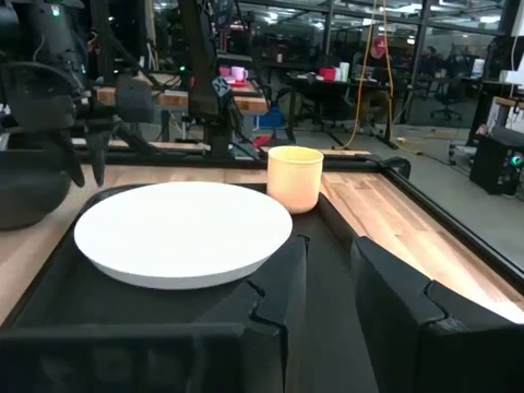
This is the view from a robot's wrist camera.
Input: Looking down the gripper's axis, how far ahead of the tips is the tray at pixel column 326, row 246 in cm?
Output: 32.8 cm
